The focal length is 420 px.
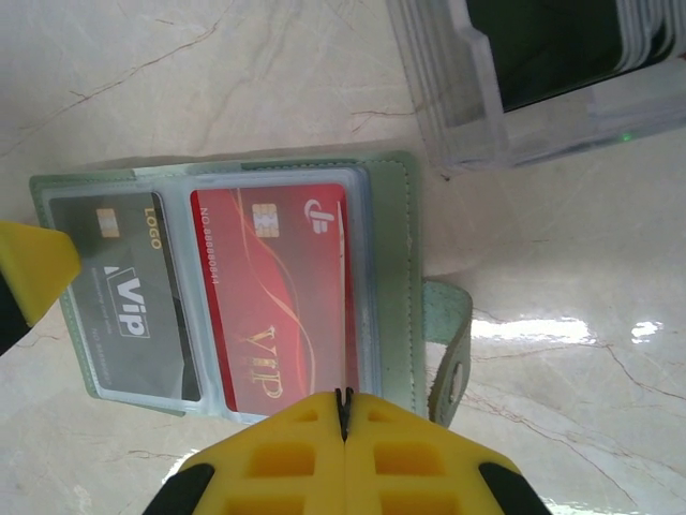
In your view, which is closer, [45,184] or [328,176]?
[328,176]

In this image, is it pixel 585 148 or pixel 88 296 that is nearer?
pixel 585 148

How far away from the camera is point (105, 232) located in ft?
0.533

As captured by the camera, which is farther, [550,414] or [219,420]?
[219,420]

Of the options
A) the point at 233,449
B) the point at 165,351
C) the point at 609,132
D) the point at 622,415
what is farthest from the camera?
the point at 165,351

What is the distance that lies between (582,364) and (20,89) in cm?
22.5

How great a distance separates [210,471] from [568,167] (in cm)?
11.3

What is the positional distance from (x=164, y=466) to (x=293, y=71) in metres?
0.189

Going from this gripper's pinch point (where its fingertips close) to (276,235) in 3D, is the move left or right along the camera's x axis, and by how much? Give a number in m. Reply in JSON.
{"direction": "left", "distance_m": 0.022}

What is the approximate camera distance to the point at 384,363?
0.149 meters

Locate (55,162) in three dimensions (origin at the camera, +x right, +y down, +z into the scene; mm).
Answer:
(-114, -39, 168)

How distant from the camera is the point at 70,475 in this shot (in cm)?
23.0

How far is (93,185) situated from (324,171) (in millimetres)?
95

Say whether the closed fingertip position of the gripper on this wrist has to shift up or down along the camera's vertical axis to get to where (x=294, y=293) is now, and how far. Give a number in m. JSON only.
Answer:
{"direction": "up", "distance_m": 0.023}

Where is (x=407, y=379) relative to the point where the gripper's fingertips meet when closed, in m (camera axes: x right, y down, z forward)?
(0.023, 0.007, 0.055)

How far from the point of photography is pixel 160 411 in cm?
18.9

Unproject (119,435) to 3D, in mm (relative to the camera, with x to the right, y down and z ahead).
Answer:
(-108, 87, 207)

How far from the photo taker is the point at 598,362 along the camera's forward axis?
5.02 inches

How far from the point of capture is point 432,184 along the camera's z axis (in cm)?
12.7

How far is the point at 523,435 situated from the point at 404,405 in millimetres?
41

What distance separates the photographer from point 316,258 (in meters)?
0.140

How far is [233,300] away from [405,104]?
0.089m

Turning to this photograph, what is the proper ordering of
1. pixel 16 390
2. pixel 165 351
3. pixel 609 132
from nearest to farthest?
1. pixel 609 132
2. pixel 165 351
3. pixel 16 390

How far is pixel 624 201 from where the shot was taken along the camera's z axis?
113mm

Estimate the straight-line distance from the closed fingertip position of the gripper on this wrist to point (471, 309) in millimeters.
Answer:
60

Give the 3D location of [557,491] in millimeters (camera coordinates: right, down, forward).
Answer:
(76, 81, 144)

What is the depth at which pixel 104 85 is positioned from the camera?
0.151 meters
